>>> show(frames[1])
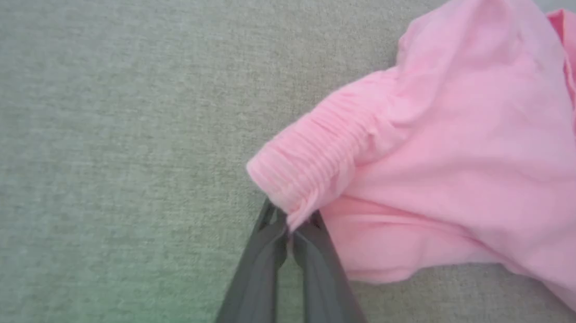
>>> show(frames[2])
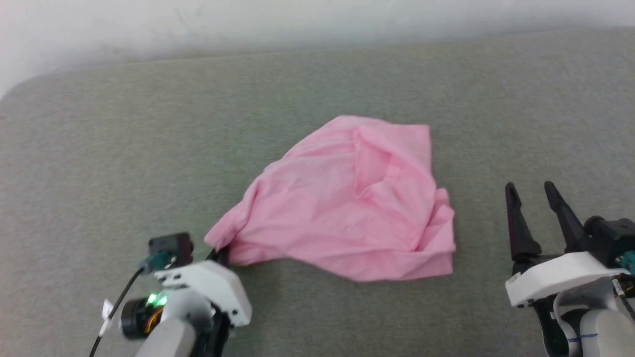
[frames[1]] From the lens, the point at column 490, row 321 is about 4.3 inches away.
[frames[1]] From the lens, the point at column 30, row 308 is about 3.2 inches away.
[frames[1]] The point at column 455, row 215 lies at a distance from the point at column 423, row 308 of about 1.6 inches.
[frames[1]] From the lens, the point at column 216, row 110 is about 4.5 inches away.
